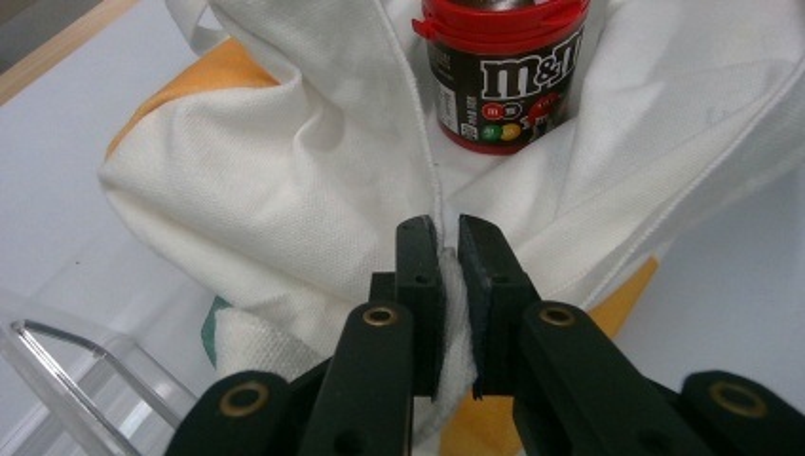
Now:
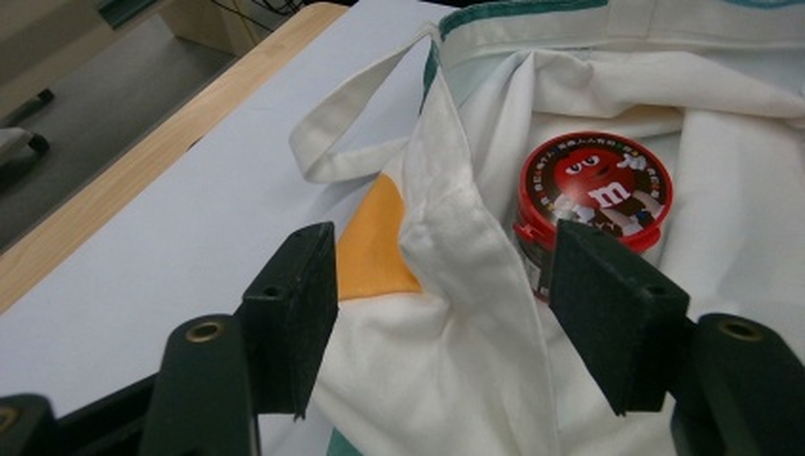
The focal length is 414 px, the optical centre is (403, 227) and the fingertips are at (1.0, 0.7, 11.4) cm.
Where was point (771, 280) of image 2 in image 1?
[712, 47]
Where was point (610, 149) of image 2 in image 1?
out of view
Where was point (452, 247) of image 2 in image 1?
out of view
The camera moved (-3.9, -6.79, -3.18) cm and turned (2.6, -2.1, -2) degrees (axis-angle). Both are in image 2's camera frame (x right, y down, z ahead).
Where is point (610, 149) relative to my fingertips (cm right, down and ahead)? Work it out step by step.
In image 1: out of view, so can't triangulate
Estimated depth: about 19.0 cm
Right of the camera = (x - centre x) * depth / focal length = (610 - 403) * 19.0 / 414 = 9.5 cm
Down from the camera = (y - centre y) * depth / focal length = (149 - 227) * 19.0 / 414 = -3.6 cm
From the fingertips = (right, down, depth) - fingertips = (9.5, -3.6, 19.0) - (1.0, 0.7, 11.4) = (8.5, -4.3, 7.6) cm
Would closing now pinch that exact spot? no
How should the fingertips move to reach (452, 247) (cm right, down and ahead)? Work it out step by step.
In image 1: out of view, so can't triangulate
Estimated depth: about 13.8 cm
Right of the camera = (x - centre x) * depth / focal length = (452 - 403) * 13.8 / 414 = 1.6 cm
Down from the camera = (y - centre y) * depth / focal length = (247 - 227) * 13.8 / 414 = 0.7 cm
From the fingertips = (right, down, depth) - fingertips = (1.6, 0.7, 13.8) - (1.0, 0.7, 11.4) = (0.6, 0.0, 2.4) cm
Would closing now pinch that exact spot? no
